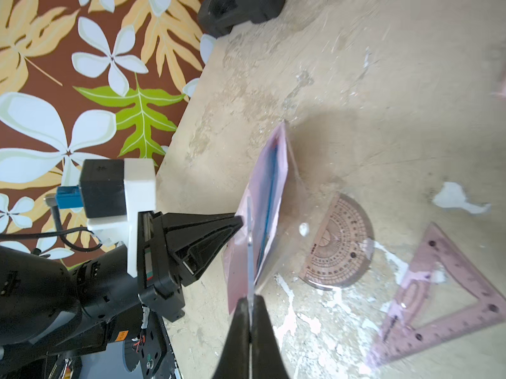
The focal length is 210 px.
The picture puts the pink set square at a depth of 0.16 meters.
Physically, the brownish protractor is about 0.09 meters in length.
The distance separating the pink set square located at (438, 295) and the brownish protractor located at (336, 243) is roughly 0.08 meters.
